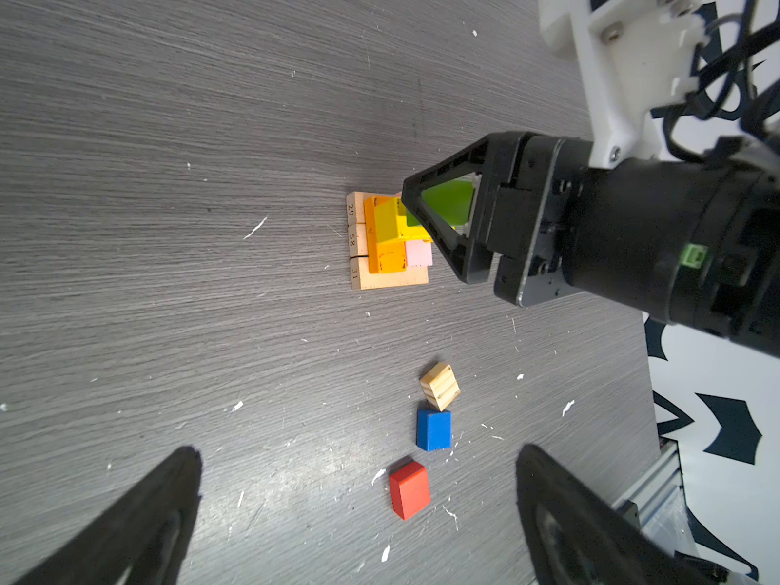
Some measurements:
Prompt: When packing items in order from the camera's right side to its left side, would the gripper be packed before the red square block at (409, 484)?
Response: no

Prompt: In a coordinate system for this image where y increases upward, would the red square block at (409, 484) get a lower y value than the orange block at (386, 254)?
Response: yes

